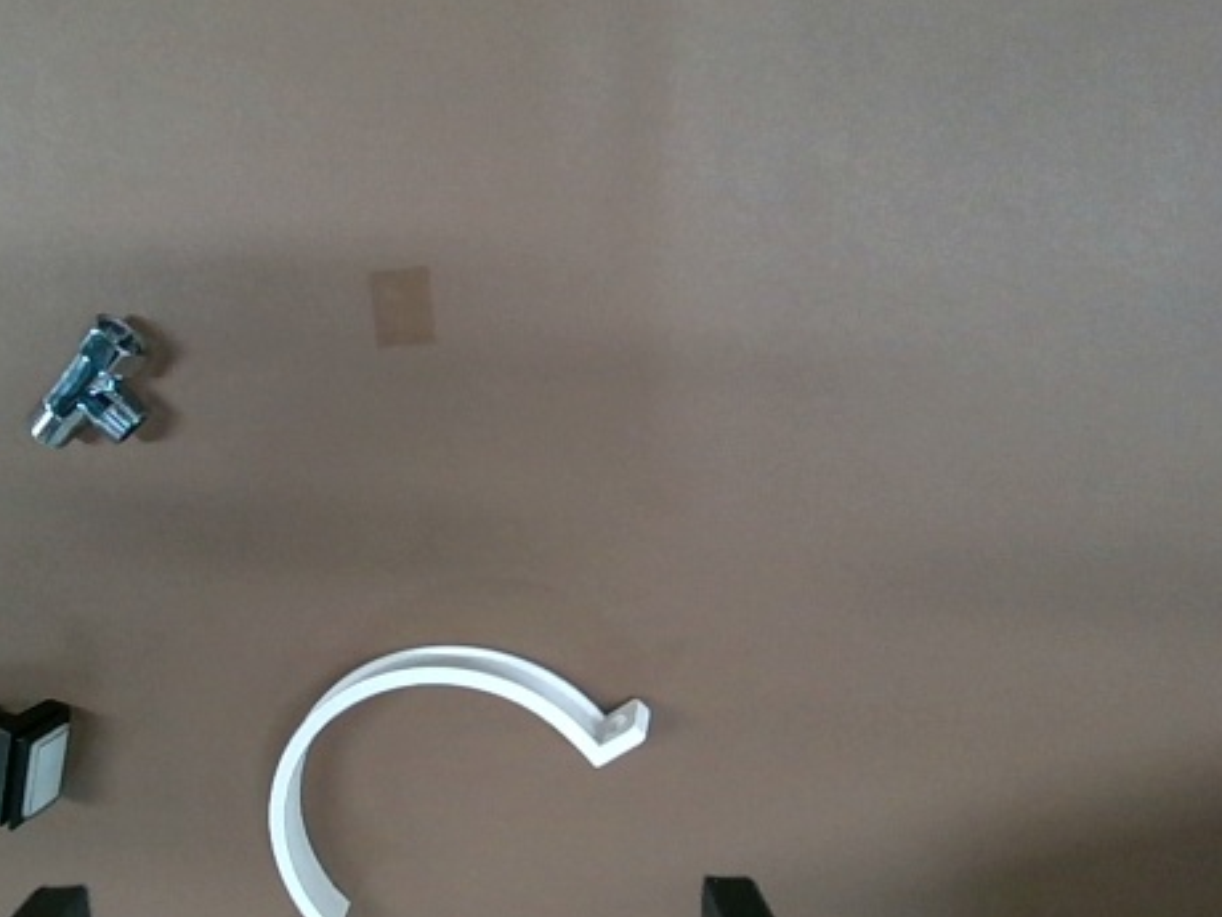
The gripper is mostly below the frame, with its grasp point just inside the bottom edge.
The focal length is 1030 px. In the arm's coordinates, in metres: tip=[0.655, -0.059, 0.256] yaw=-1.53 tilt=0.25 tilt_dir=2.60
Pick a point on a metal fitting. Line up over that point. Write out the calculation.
Metal fitting: at (94, 381)
Going straight down, the gripper lands at: (534, 474)
Gap right in the picture ≈ -0.177 m
Gap up in the picture ≈ 0.039 m
Picture right, in the arm's axes = (cos(yaw), sin(yaw)) = (cos(-1.53), sin(-1.53)) = (0.041, -0.999)
Picture up, in the arm's axes = (-sin(yaw), cos(yaw)) = (0.999, 0.041)
Move = gap right * picture right + gap up * picture up = -0.177 * (0.041, -0.999) + 0.039 * (0.999, 0.041) = (0.032, 0.178) m
New position = tip + move = (0.655, -0.059) + (0.032, 0.178) = (0.687, 0.119) m
Distance to move = sqrt(0.032^2 + 0.178^2) = 0.181 m
Lined up before moving (within 0.02 m)? 0.181 >= 0.02, so no
